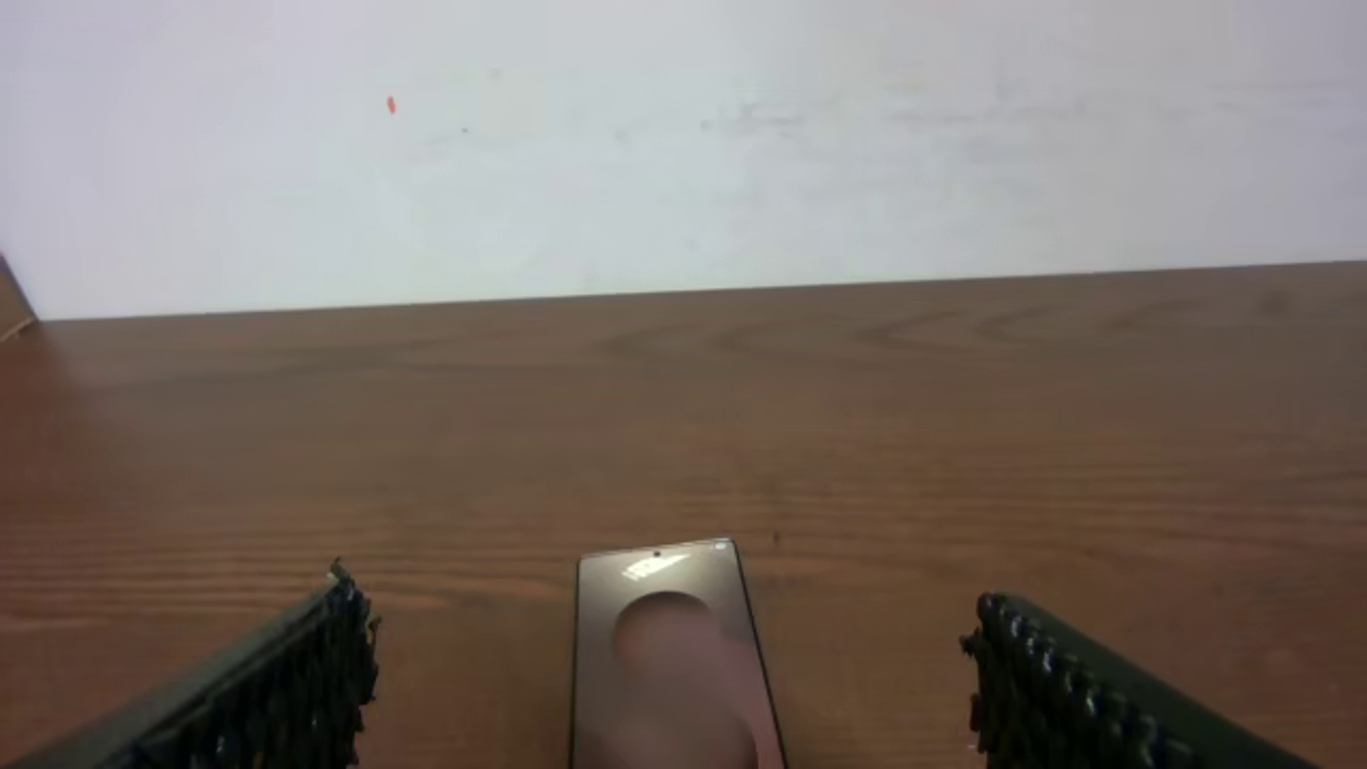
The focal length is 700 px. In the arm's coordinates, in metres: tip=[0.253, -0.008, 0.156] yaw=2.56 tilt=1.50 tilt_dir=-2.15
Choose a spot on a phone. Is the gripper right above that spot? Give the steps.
Phone: pixel (671, 712)
Where the gripper would land: below the picture
Gap right in the picture ~ -0.010 m
Gap up in the picture ~ 0.105 m
Picture right, in the arm's axes = (cos(yaw), sin(yaw)) = (cos(2.56), sin(2.56)) = (-0.836, 0.549)
Picture up, in the arm's axes = (-sin(yaw), cos(yaw)) = (-0.549, -0.836)
Move = gap right * picture right + gap up * picture up = -0.010 * (-0.836, 0.549) + 0.105 * (-0.549, -0.836) = (-0.049, -0.093) m
Goal = tip + move = (0.253, -0.008) + (-0.049, -0.093) = (0.204, -0.101) m
Distance to move = sqrt((-0.049)**2 + (-0.093)**2) = 0.105 m
Lined up (within 0.02 m)? 0.105 >= 0.02, so no
